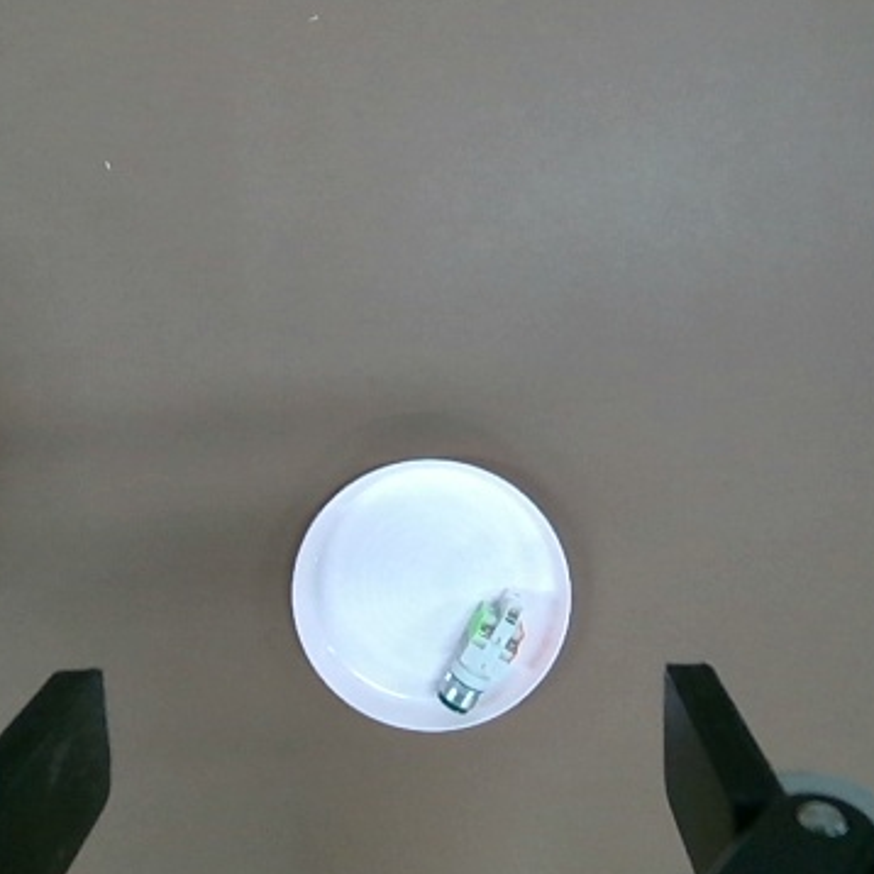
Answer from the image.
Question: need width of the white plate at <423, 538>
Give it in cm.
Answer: 18.4 cm

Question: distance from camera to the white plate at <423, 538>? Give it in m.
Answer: 0.633 m

